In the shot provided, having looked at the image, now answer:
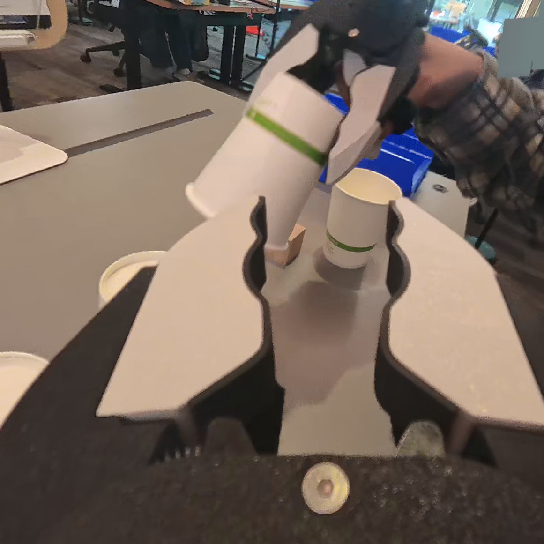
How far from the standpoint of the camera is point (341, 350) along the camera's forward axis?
0.390 meters

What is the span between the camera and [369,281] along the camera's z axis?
1.558ft

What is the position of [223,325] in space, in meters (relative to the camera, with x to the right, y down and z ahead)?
(-0.009, 0.010, 0.081)

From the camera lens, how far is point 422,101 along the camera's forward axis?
0.908ft

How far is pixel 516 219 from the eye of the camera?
0.365 metres

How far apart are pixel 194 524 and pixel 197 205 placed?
23.3 centimetres

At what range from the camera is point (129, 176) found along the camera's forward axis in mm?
575

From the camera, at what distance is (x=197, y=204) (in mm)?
266

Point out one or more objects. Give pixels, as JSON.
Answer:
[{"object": "wooden cube", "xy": [286, 247]}]

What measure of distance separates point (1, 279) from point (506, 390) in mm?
446

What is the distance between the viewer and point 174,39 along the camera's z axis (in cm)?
289.5

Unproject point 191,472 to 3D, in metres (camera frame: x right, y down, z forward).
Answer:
(-0.010, 0.026, 0.056)

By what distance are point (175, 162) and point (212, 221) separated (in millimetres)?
559

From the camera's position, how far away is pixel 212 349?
0.251 ft

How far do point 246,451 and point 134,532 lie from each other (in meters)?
0.016
